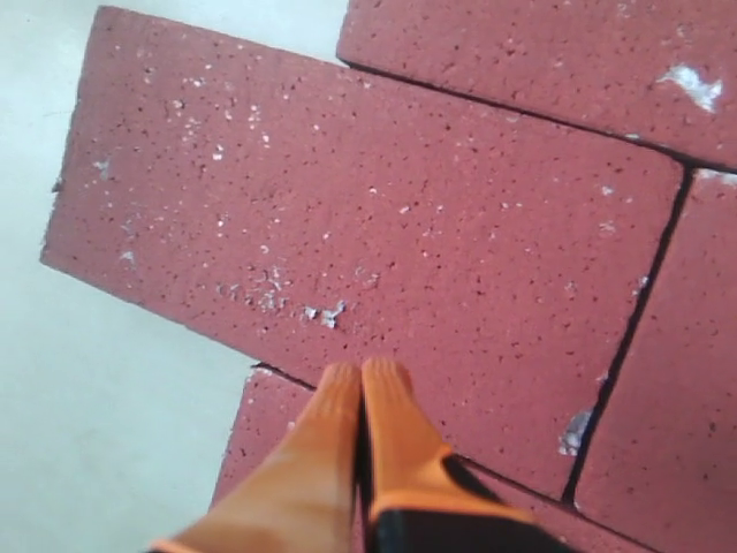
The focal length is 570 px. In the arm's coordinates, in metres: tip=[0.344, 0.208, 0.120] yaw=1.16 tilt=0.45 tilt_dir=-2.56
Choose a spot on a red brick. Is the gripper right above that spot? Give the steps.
Red brick: pixel (659, 478)
Spot straight below the gripper: (453, 318)
Error right in the picture ≈ 0.067 m
Error up in the picture ≈ -0.044 m
Picture right, in the arm's axes = (cos(yaw), sin(yaw)) = (cos(1.16), sin(1.16)) = (0.399, 0.917)
Picture up, in the arm's axes = (-sin(yaw), cos(yaw)) = (-0.917, 0.399)
Move = error right × picture right + error up × picture up = 0.067 × (0.399, 0.917) + (-0.044) × (-0.917, 0.399) = (0.067, 0.044) m
New position = tip + move = (0.344, 0.208) + (0.067, 0.044) = (0.411, 0.252) m
Length of the move = √(0.067² + 0.044²) = 0.080 m
Lined up (within 0.02 m)? 0.080 ≥ 0.02, so no
